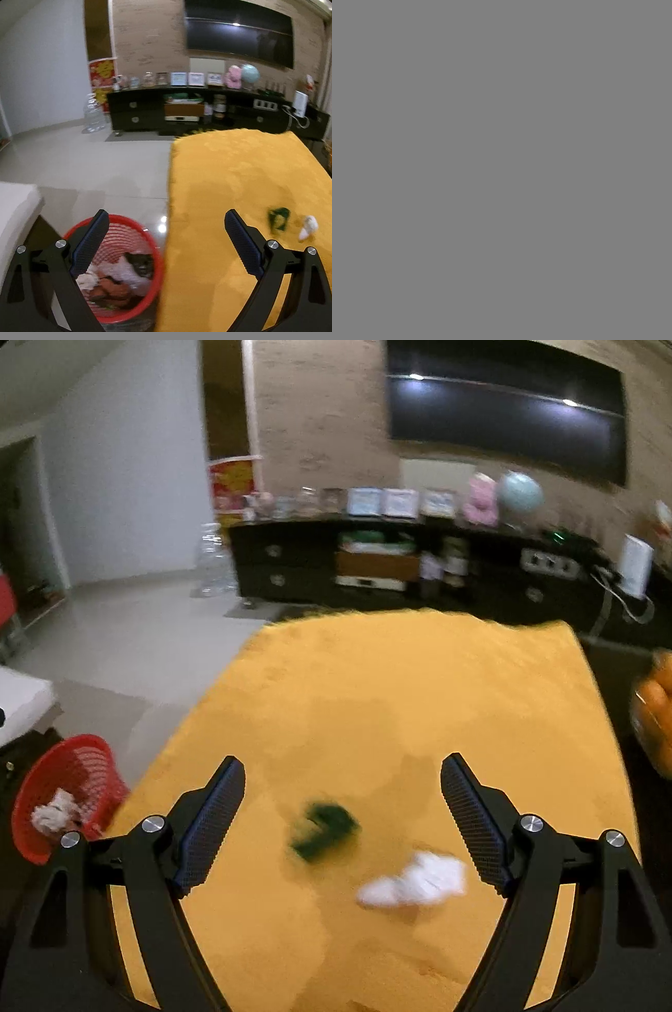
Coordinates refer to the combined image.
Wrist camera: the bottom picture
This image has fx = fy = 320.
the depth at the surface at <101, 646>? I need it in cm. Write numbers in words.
One hundred forty-seven centimetres.
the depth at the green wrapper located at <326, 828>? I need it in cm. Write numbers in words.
Twenty-three centimetres.
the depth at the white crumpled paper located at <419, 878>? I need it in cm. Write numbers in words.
Twenty centimetres.
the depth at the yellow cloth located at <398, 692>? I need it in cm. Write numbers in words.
Forty centimetres.
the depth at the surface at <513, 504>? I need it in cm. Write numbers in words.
One hundred one centimetres.
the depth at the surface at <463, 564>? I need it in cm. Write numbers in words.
One hundred twenty-nine centimetres.
